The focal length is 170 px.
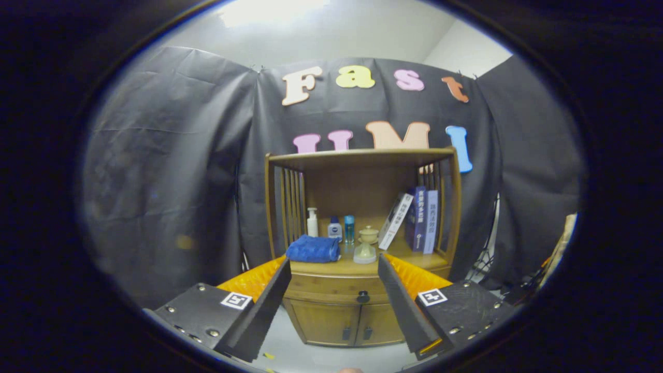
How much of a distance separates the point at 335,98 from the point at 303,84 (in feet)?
0.86

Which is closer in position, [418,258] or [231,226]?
[418,258]

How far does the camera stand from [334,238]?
1.933ft

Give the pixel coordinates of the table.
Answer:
(409,259)

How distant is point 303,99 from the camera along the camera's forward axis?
0.83 meters

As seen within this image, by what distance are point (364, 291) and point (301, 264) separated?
0.698 ft

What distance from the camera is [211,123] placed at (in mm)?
572

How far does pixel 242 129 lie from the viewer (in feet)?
2.43

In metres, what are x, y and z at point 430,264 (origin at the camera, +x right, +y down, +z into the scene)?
(0.283, 0.246, 0.409)

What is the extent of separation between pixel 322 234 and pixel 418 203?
0.46m

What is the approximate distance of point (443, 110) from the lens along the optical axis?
0.76 m

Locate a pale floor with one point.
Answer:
(321, 357)

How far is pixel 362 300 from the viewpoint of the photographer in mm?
368

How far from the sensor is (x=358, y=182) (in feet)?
2.46

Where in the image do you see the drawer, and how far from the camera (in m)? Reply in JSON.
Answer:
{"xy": [336, 290], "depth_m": 0.408}

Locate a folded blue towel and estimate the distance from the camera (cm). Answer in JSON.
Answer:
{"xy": [313, 249], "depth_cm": 49.6}

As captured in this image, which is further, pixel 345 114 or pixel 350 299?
pixel 345 114

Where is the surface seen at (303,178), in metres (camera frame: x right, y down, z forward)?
(-0.148, -0.076, 0.752)

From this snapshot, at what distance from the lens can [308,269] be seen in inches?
17.82

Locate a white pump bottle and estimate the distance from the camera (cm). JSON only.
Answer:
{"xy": [312, 223], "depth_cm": 68.9}

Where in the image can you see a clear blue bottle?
[349,228]

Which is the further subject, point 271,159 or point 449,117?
point 449,117

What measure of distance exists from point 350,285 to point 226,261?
0.64 meters
